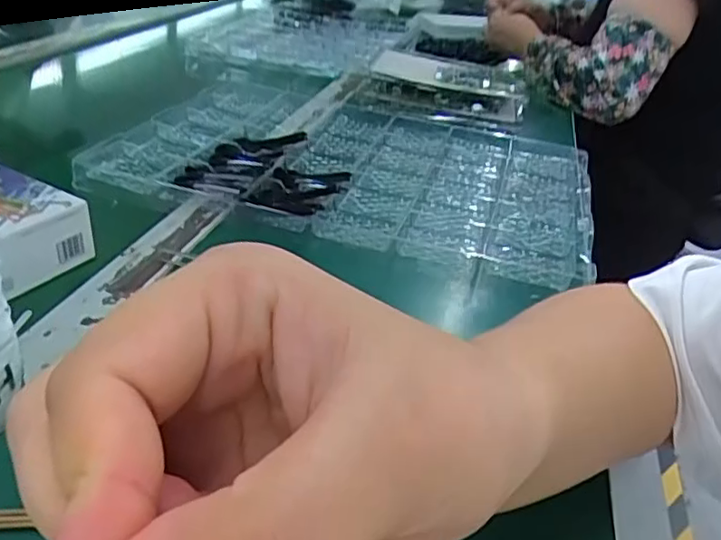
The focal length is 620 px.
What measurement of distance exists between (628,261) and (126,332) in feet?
3.462

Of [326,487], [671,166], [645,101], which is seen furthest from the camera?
[671,166]

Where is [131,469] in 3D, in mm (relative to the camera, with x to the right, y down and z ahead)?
(-36, 32, 98)

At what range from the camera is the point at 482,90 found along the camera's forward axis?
771 millimetres

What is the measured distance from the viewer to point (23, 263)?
1.329ft

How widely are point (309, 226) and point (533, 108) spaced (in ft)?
1.454

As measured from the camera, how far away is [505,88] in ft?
2.521

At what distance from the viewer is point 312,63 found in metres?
0.896

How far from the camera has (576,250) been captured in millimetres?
501

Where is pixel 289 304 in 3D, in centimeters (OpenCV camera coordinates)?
(-1.4, 0.7, 12.4)

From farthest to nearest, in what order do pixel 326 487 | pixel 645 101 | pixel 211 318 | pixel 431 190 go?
pixel 645 101 → pixel 431 190 → pixel 211 318 → pixel 326 487

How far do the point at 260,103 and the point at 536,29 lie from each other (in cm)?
53.2

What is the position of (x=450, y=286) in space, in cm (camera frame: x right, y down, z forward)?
(6.9, 1.3, 47.4)

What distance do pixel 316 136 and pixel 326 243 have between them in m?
0.223

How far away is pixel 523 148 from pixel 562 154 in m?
0.043

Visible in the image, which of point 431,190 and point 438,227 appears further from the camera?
point 431,190

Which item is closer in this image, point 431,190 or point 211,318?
point 211,318

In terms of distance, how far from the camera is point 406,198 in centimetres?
57.6

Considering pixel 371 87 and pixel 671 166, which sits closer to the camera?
pixel 371 87

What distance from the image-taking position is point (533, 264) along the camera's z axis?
1.617ft

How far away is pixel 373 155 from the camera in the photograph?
64.4 cm

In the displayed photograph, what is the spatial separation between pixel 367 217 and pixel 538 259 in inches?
5.81

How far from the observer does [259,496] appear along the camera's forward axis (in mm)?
92
